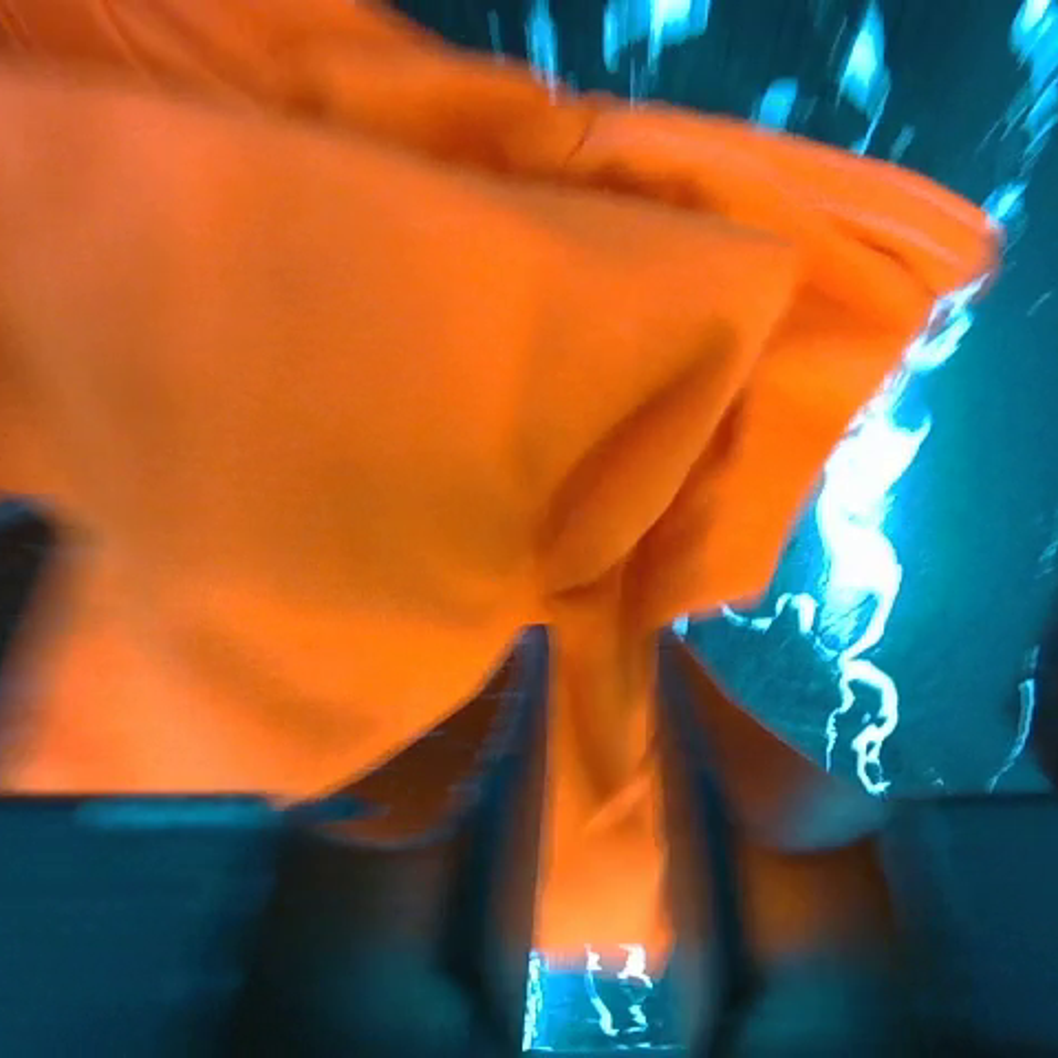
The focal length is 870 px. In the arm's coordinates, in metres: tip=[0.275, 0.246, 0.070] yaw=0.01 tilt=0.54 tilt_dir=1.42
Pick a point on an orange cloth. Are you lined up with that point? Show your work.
Orange cloth: pixel (393, 353)
Going straight down, the gripper lands at: (586, 575)
Offset right in the picture ≈ -0.036 m
Offset up in the picture ≈ 0.047 m
Picture right, in the arm's axes = (cos(yaw), sin(yaw)) = (cos(0.01), sin(0.01)) = (1.000, 0.010)
Picture up, in the arm's axes = (-sin(yaw), cos(yaw)) = (-0.010, 1.000)
Move = offset right × picture right + offset up × picture up = -0.036 × (1.000, 0.010) + 0.047 × (-0.010, 1.000) = (-0.036, 0.047) m
Goal = tip + move = (0.275, 0.246) + (-0.036, 0.047) = (0.239, 0.293) m
Length of the move = √((-0.036)² + 0.047²) = 0.059 m
Lined up (within 0.02 m)? 0.059 ≥ 0.02, so no
